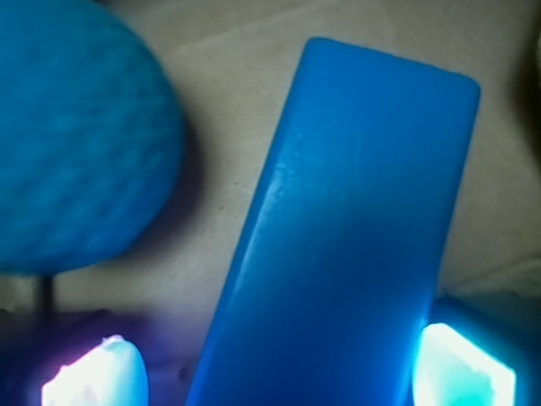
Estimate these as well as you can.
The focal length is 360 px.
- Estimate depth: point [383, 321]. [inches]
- Point [383, 321] appears at a camera distance of 2.1 in.
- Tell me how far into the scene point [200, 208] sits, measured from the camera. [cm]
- Point [200, 208] sits 6.9 cm from the camera.
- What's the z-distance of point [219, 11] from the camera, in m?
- Seen from the camera, point [219, 11] lies at a depth of 0.073 m.
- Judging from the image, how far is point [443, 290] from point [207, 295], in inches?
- The actual distance between point [443, 290] and point [207, 295] is close to 1.7 in.
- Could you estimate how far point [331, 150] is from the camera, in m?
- The distance from the camera to point [331, 150] is 0.057 m.
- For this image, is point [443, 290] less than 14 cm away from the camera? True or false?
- true
